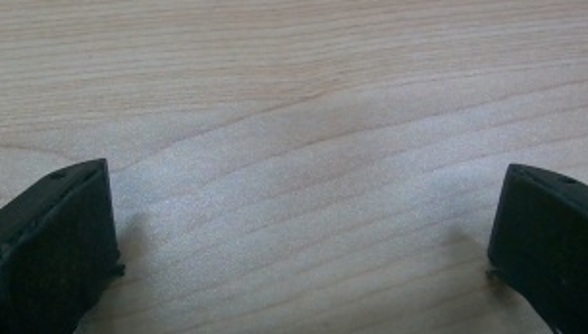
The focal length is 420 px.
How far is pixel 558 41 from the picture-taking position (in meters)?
0.133

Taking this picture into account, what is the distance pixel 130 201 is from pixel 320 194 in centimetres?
4.8

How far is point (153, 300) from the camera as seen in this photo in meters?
0.092

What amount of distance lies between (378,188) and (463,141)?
2.8cm

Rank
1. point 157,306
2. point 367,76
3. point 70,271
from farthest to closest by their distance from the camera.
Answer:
1. point 367,76
2. point 157,306
3. point 70,271

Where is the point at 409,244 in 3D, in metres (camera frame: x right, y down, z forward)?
(0.027, 0.018, 0.102)

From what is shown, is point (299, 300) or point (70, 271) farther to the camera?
point (299, 300)

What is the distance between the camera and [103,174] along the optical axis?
0.263 ft

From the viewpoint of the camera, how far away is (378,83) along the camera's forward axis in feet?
0.399

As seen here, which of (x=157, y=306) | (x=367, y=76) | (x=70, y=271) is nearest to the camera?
(x=70, y=271)

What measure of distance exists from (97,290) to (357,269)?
56 mm

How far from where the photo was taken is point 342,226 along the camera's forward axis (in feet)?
0.336

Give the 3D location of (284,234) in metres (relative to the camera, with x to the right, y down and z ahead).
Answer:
(-0.002, 0.016, 0.101)

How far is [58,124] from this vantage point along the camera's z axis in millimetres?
109

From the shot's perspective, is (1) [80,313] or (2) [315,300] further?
(2) [315,300]

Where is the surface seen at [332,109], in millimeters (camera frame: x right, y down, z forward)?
(10, -16, 117)

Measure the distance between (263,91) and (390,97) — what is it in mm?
36

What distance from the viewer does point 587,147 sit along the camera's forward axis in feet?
0.384

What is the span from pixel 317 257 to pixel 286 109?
0.137ft

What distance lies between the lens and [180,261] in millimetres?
96

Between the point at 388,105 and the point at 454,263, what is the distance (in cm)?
4.5

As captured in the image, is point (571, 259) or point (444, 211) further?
point (444, 211)

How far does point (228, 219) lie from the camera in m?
0.101
